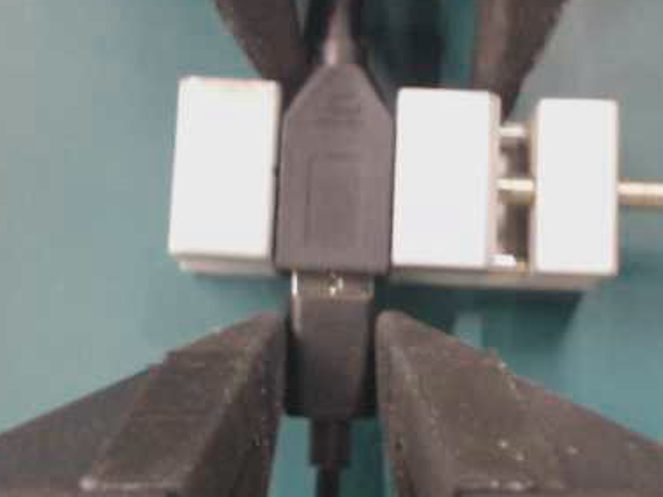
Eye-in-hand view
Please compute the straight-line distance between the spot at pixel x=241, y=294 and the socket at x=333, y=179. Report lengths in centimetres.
2.3 centimetres

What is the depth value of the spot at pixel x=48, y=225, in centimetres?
17.4 centimetres

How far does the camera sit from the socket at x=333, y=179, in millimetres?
163 millimetres

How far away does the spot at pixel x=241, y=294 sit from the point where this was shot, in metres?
0.170 metres

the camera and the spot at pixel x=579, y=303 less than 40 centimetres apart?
Yes

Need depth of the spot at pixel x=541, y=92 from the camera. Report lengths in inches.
6.7 inches

